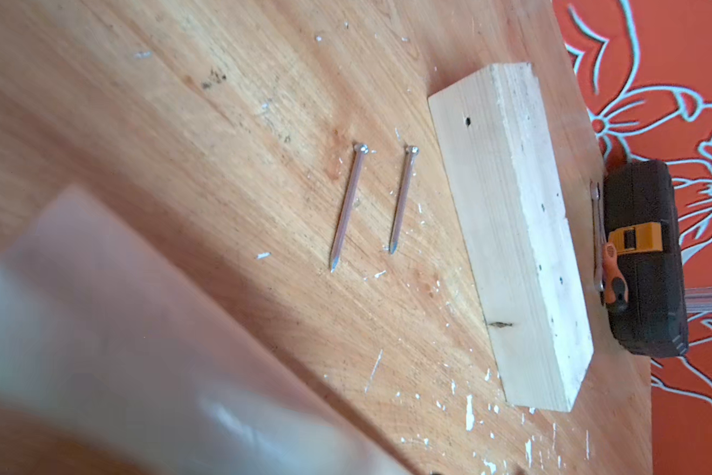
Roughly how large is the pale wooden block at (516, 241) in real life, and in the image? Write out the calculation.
Physical size ≈ 19.7 cm
Edge pixels: (478, 71), (554, 409)
Size in pixels = √((554 - 478)² + (409 - 71)²) = 346 px
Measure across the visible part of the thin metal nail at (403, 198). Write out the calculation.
Physical size ≈ 5.8 cm
Edge pixels: (395, 251), (413, 145)
Size in pixels = √((413 - 395)² + (251 - 145)²) = 108 px
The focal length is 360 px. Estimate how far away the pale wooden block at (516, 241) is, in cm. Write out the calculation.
Depth = focal length × physical size / size in pixels = 360 × 19.7 / 346 = 20.5 cm
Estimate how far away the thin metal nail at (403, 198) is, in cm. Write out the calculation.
Depth = focal length × physical size / size in pixels = 360 × 5.8 / 108 = 19.3 cm
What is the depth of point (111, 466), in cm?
9.6
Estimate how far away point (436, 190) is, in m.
0.22
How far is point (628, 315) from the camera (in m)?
0.47
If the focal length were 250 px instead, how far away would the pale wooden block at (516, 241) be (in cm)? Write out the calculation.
Depth = focal length × physical size / size in pixels = 250 × 19.7 / 346 = 14.2 cm
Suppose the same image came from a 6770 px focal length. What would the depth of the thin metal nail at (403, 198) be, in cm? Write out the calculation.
Depth = focal length × physical size / size in pixels = 6770 × 5.8 / 108 = 363.6 cm
